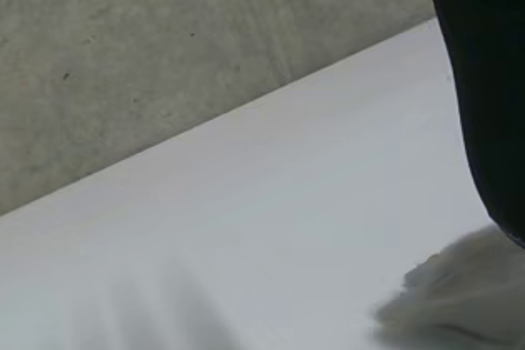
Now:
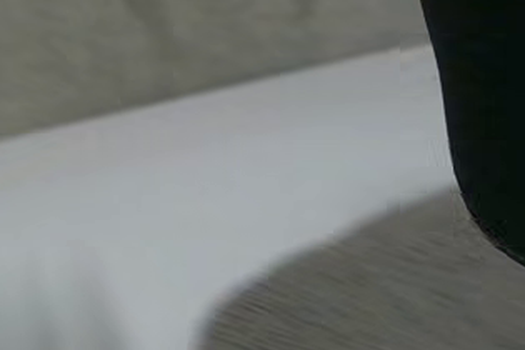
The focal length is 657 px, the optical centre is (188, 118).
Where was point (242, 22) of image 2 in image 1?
out of view
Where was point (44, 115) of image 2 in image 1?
[206, 106]
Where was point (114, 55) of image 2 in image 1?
[262, 33]
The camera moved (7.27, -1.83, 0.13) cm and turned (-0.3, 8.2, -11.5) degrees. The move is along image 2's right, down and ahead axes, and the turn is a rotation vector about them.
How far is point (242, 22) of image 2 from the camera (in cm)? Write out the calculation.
Match in image 1: out of view, so can't triangulate
Depth by eye ≈ 71.4 cm
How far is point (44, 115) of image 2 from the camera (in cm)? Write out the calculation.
Match in image 1: (206, 106)
Lens distortion: small
Without the rotation = (206, 106) rotated by (0.3, -8.2, 11.5) degrees = (115, 97)
Parallax in x = 115 - 44 = 71 px
Pixels from centre = 115 - 188 = -73 px
Depth = (focal length · move right - pixels from centre · move ahead) / parallax = (657 · 7.27 - (-73) · 0.13) / 71 = (4776.39 - (-9.49)) / 71 = 4785.88 / 71 = 67.4 cm
